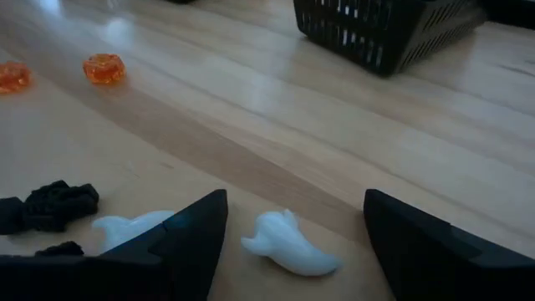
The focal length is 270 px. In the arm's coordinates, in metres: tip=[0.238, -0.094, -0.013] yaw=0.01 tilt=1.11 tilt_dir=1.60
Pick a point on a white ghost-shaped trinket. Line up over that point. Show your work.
White ghost-shaped trinket: pixel (287, 242)
Going straight down, the gripper lands at: (295, 206)
Error right in the picture ≈ -0.004 m
Error up in the picture ≈ -0.019 m
Picture right, in the arm's axes = (cos(yaw), sin(yaw)) = (cos(0.01), sin(0.01)) = (1.000, 0.010)
Picture up, in the arm's axes = (-sin(yaw), cos(yaw)) = (-0.010, 1.000)
Move = error right * picture right + error up * picture up = -0.004 * (1.000, 0.010) + (-0.019) * (-0.010, 1.000) = (-0.004, -0.019) m
Target = tip + move = (0.238, -0.094) + (-0.004, -0.019) = (0.234, -0.113) m
Length of the move = sqrt((-0.004)^2 + (-0.019)^2) = 0.019 m
Lined up already (within 0.02 m)? 0.019 < 0.02, so yes
